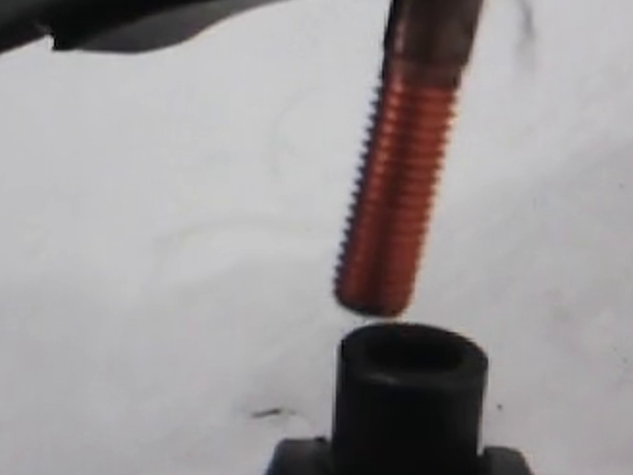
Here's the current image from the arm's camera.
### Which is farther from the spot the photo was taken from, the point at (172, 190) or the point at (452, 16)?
The point at (172, 190)

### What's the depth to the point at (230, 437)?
10.2 inches

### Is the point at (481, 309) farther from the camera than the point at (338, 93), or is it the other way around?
The point at (338, 93)

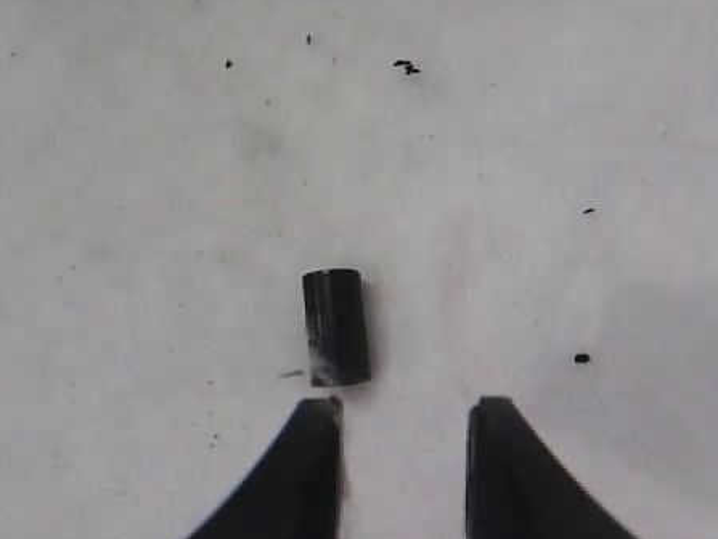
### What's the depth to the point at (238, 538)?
3.1 inches

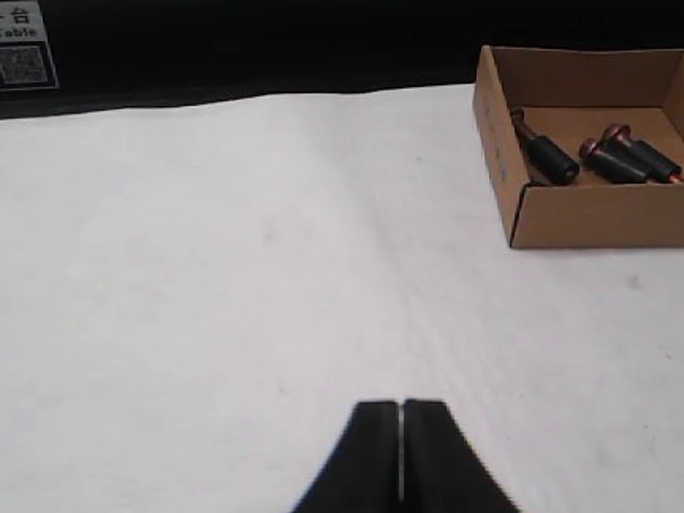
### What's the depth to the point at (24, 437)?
14.1 inches

